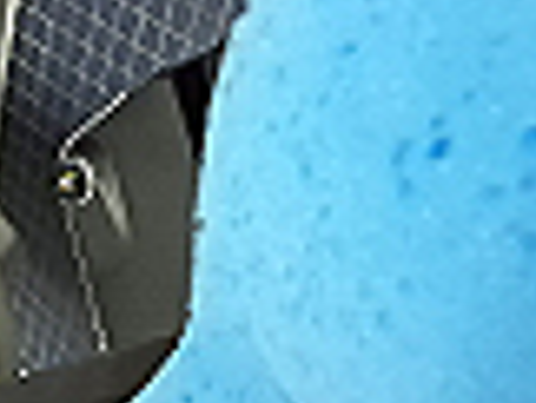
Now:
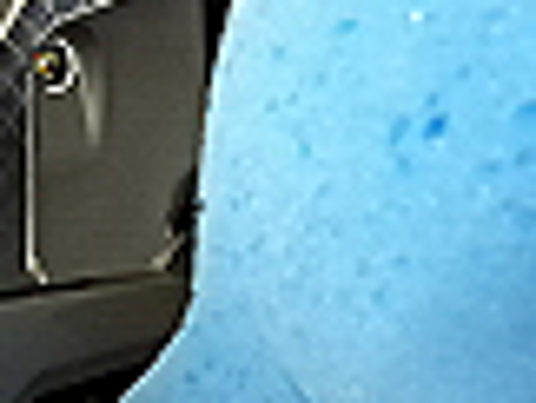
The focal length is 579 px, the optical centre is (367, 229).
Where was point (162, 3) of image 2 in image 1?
[146, 103]
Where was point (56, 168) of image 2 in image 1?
[103, 267]
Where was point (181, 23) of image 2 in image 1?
[166, 117]
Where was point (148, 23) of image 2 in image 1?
[141, 124]
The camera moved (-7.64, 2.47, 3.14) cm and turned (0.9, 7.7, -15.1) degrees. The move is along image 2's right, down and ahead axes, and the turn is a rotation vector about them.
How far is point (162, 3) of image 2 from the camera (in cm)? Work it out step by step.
Same point in image 1: (146, 103)
Lens distortion: small
Without the rotation = (146, 103) rotated by (-0.9, -7.7, 15.1) degrees = (96, 39)
Parallax in x = 96 − 162 = -66 px
Pixels from centre = 96 − 367 = -271 px
Depth = (focal length × move right − pixels from centre × move ahead) ÷ parallax = (579 × (-7.64) − (-271) × 3.14) ÷ (-66) = (-4423.56 − (-850.94)) ÷ (-66) = -3572.62 ÷ (-66) = 54.1 cm
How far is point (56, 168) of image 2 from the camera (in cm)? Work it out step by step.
Same point in image 1: (103, 267)
Lens distortion: small
Without the rotation = (103, 267) rotated by (-0.9, -7.7, 15.1) degrees = (1, 193)
Parallax in x = 1 − 56 = -55 px
Pixels from centre = 1 − 367 = -366 px
Depth = (focal length × move right − pixels from centre × move ahead) ÷ parallax = (579 × (-7.64) − (-366) × 3.14) ÷ (-55) = (-4423.56 − (-1149.24)) ÷ (-55) = -3274.32 ÷ (-55) = 59.5 cm
